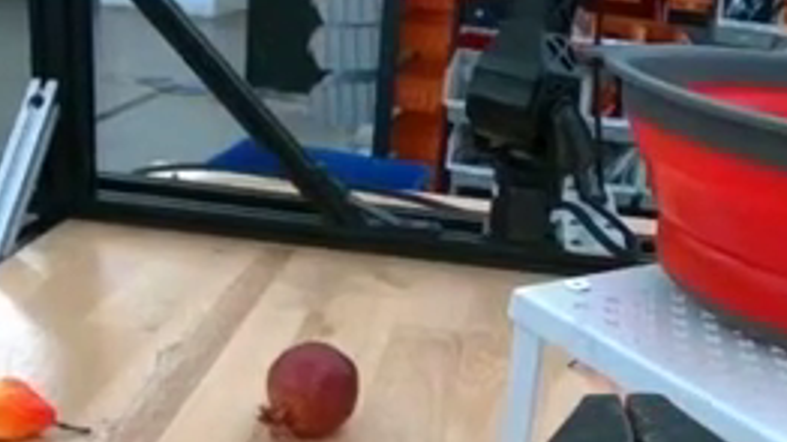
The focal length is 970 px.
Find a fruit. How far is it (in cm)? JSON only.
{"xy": [310, 377], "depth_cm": 48.7}
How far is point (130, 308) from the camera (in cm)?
61.9
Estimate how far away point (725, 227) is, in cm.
30.8
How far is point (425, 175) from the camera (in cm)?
254.8
